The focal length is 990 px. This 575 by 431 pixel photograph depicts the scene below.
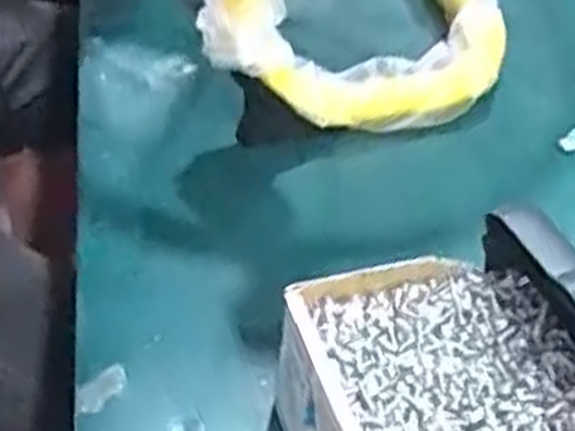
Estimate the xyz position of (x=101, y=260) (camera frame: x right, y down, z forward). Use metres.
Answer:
(-0.095, 0.023, 0.501)

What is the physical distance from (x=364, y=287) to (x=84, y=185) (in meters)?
0.20

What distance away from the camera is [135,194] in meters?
0.54

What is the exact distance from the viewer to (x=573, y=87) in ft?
2.04

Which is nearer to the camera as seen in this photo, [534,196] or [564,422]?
[564,422]

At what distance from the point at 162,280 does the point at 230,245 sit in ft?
0.15

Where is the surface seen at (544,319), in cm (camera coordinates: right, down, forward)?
(10.4, 4.3, 40.9)

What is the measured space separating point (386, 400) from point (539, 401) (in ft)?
0.19

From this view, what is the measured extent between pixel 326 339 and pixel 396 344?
0.03 metres

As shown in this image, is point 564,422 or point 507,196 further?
point 507,196

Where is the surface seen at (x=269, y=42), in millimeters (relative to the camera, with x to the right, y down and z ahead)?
(-10, -90, 519)

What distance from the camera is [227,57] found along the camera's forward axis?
0.52m

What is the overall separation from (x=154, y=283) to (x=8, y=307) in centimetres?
24.2

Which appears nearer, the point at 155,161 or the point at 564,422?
the point at 564,422

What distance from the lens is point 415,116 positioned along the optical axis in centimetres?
57.8

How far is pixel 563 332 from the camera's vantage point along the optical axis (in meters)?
0.41

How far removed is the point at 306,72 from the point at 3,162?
59.1cm

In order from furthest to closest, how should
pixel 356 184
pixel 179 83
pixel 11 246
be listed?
1. pixel 11 246
2. pixel 179 83
3. pixel 356 184

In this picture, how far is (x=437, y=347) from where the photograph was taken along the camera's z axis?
1.315ft

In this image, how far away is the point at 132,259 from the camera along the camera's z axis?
49.9 centimetres

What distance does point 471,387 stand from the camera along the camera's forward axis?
1.279 ft

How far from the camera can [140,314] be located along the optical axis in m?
0.47

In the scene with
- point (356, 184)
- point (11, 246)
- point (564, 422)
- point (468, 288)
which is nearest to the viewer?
point (564, 422)
